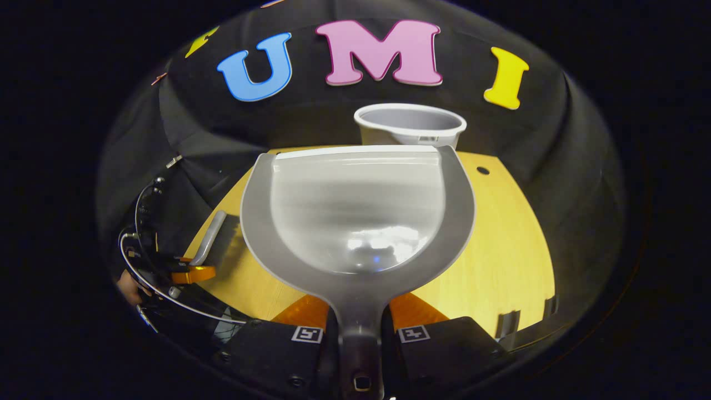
[request] Is point (315, 231) less than 10 cm out from the lens? Answer yes or no.
[reply] No.
[request] Is point (268, 90) less than 31 cm out from the lens? Answer yes or no.
[reply] No.
[request] Is point (382, 236) less than 6.8 cm out from the lens? Answer yes or no.
[reply] No.
[request] Is point (464, 263) less than 20 cm out from the lens? Answer yes or no.
[reply] No.
[request] Is point (384, 194) less than 32 cm out from the lens? Answer yes or no.
[reply] Yes.
[request] Is point (410, 332) less than 3 cm out from the lens? Answer yes or no.
[reply] No.
[request] How far off is point (289, 209) from whoever took this picture, in cm?
[reply] 16.3 cm.
